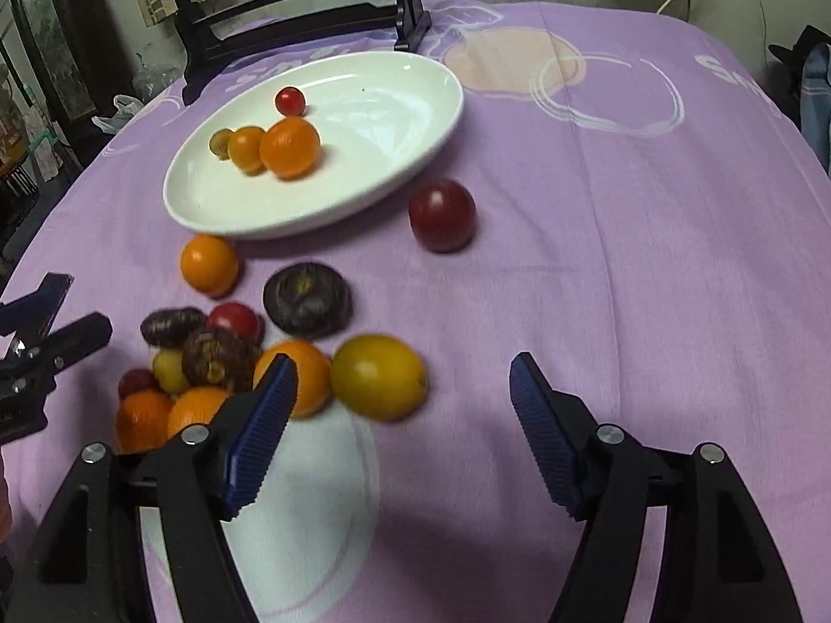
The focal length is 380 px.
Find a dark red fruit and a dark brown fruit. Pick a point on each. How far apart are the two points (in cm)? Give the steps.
Dark red fruit: pixel (441, 210), depth: about 19.6 cm
Dark brown fruit: pixel (308, 298), depth: about 18.5 cm
Gap across the image: about 8.1 cm
Depth gap = 19.6 - 18.5 = 1.1 cm
Total distance = sqrt(gap across the image^2 + depth gap^2) = sqrt(8.1^2 + 1.1^2) = 8.2 cm
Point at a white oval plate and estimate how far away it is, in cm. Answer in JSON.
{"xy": [383, 109], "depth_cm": 31.5}
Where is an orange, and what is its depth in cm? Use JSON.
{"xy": [291, 146], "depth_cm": 25.2}
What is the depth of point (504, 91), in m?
0.31
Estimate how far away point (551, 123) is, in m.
0.27
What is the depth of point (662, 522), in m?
0.10
